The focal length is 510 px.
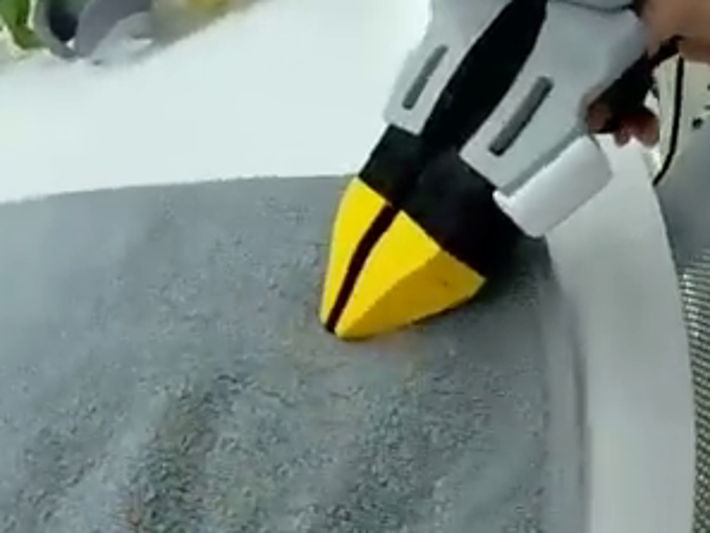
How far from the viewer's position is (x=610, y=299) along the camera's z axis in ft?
0.619

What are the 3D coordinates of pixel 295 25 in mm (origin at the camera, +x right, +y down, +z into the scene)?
(-46, -248, 476)

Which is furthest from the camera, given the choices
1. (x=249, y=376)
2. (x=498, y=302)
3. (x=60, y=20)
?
(x=60, y=20)

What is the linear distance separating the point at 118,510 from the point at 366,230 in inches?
4.31

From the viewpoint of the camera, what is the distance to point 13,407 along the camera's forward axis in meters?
0.138

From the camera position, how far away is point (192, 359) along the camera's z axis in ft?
0.502

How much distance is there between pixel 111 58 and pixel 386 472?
0.513m

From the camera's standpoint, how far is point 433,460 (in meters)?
0.128

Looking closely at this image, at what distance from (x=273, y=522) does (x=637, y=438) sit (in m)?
0.121

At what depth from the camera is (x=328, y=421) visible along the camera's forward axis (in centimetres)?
13.7

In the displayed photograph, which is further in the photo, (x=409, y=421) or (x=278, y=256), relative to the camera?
(x=278, y=256)

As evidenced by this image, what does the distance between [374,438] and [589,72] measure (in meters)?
0.114

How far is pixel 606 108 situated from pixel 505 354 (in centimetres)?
8.1

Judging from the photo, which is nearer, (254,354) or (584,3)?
(584,3)

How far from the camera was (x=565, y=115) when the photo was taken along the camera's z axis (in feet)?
0.385

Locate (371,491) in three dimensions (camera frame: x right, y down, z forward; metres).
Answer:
(0.006, 0.057, 0.122)

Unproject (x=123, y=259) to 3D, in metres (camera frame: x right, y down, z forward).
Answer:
(-0.094, -0.005, 0.193)

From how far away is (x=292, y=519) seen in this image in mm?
116

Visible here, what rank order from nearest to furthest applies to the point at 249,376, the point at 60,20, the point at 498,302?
the point at 249,376 → the point at 498,302 → the point at 60,20

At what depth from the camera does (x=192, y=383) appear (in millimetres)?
145

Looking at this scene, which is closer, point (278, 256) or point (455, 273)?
point (455, 273)

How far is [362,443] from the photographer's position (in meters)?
0.132

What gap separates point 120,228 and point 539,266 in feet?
0.581
